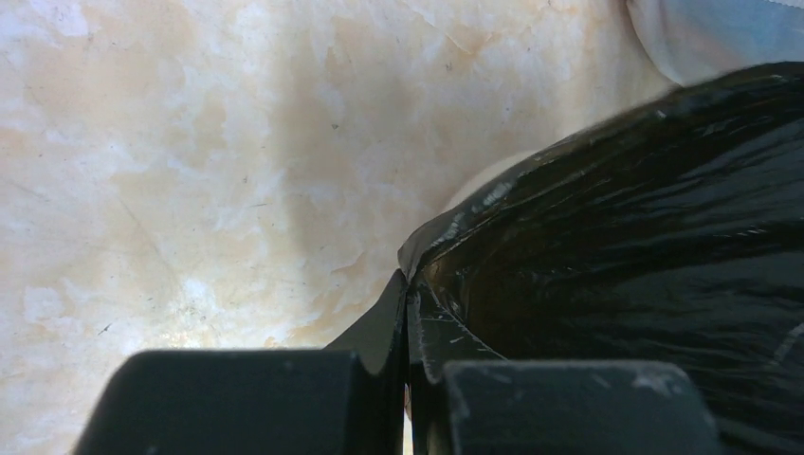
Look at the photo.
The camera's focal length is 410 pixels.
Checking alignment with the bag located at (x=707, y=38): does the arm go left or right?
right
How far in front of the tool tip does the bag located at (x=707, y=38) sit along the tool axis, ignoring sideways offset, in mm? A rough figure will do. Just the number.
269
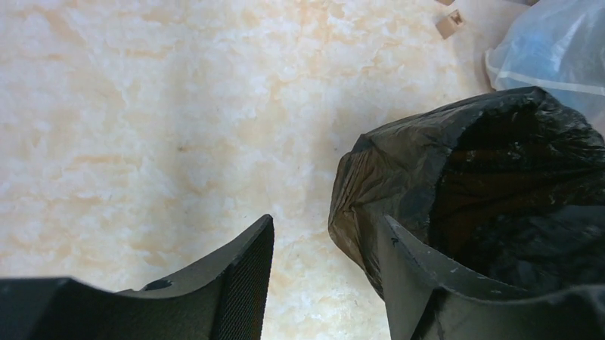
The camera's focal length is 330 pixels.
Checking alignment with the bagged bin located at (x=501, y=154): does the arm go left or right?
right
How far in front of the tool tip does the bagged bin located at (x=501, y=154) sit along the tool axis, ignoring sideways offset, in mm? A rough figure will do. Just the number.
175
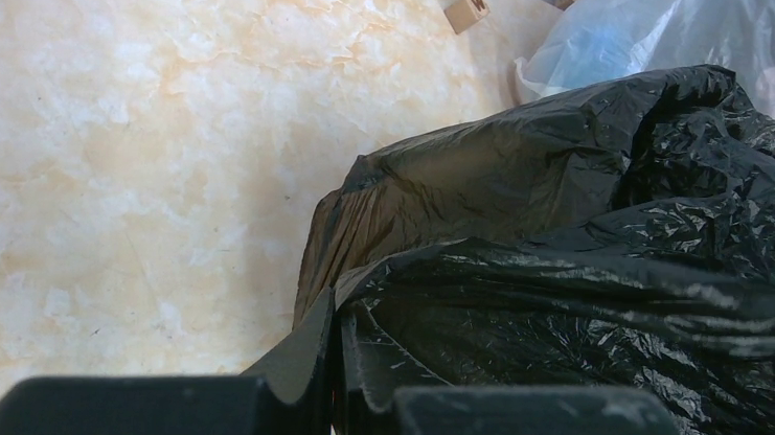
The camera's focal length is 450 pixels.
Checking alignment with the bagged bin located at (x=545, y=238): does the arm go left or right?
right
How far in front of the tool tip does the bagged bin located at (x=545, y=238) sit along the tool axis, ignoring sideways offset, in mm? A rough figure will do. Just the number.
10
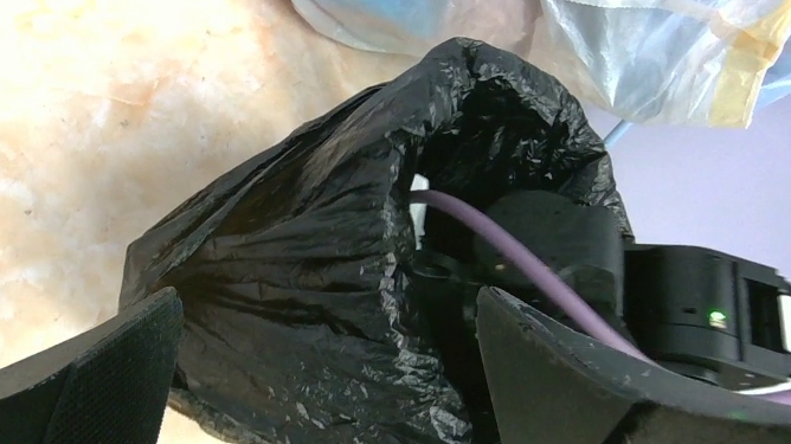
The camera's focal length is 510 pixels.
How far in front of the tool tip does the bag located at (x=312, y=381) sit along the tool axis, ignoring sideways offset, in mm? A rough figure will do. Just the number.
8
